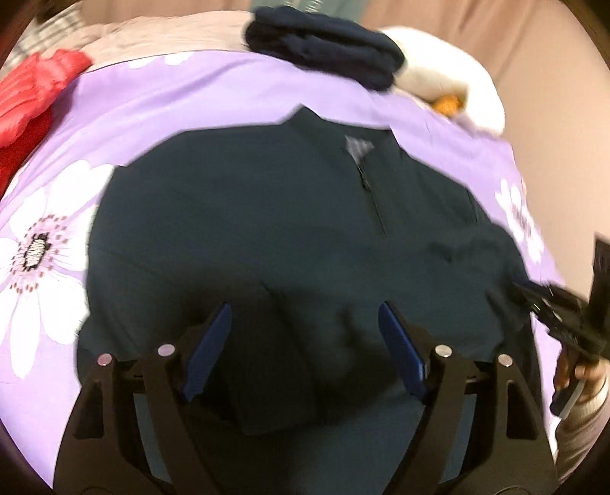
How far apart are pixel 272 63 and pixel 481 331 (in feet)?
1.592

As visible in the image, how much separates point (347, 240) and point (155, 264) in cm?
16.7

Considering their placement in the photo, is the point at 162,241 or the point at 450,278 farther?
the point at 450,278

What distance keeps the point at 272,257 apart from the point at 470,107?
1.948ft

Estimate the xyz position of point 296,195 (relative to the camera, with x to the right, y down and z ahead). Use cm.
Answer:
(-0.9, -4.6, 22.9)

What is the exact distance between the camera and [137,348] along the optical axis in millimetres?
108

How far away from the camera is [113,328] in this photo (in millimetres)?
105

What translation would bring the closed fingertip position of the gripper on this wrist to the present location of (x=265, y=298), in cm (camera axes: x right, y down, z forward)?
(-2.8, 0.6, 3.2)

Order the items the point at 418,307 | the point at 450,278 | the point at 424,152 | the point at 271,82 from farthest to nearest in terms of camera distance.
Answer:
the point at 424,152 > the point at 271,82 > the point at 450,278 > the point at 418,307

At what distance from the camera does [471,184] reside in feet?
1.378

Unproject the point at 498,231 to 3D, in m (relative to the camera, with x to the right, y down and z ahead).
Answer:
(0.335, -0.019, 0.307)

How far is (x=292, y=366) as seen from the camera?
0.141 meters

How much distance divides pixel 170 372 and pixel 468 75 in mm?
737

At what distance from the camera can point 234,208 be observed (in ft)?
0.644

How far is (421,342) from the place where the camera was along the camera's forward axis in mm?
77

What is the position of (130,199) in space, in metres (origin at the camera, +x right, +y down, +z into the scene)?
(-0.153, -0.037, 0.161)

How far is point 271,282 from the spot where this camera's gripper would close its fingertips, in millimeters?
48

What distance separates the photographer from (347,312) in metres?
0.170

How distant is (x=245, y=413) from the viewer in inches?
4.55

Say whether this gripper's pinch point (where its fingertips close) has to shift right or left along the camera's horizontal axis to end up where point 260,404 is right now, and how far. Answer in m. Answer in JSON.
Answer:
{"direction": "left", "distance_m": 0.029}

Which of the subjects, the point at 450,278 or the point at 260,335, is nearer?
the point at 260,335

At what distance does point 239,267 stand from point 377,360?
4.96 inches

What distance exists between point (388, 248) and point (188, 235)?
0.189 metres

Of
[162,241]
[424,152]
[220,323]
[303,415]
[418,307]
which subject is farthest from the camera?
[424,152]

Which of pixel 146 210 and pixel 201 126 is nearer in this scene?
pixel 146 210

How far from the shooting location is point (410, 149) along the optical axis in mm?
388

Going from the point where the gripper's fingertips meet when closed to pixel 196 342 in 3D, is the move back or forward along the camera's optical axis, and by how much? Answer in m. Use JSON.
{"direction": "back", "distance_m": 0.055}
